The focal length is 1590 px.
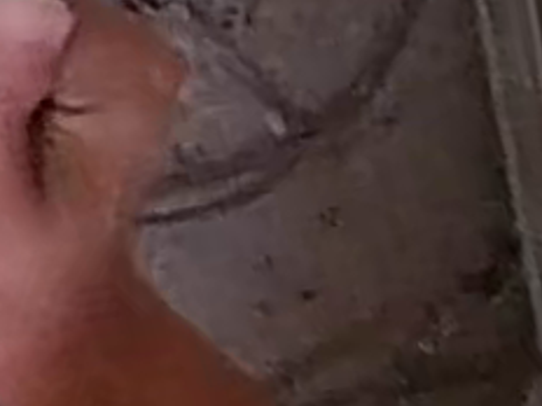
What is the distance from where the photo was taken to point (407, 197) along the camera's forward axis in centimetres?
74.4

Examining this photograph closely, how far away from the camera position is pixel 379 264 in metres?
0.75

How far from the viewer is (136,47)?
1.130ft

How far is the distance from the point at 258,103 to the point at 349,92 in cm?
4.5

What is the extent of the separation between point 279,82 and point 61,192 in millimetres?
416

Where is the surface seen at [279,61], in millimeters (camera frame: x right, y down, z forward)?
(4, -67, 760)

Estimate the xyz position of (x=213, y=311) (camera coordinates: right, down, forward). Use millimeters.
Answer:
(-27, 52, 767)

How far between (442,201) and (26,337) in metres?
0.39

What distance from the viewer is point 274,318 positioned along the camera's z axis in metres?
0.76

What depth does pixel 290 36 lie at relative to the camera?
2.489ft

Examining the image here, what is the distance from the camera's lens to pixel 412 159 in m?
0.74

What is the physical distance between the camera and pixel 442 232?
739 mm

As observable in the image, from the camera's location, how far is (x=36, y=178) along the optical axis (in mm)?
346

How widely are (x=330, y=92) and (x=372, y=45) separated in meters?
0.03

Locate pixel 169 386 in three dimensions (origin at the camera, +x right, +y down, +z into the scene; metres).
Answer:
(-0.025, 0.046, 0.399)

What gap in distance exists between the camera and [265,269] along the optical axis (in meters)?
0.76

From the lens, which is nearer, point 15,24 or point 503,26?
point 15,24

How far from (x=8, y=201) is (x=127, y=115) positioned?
0.03 metres
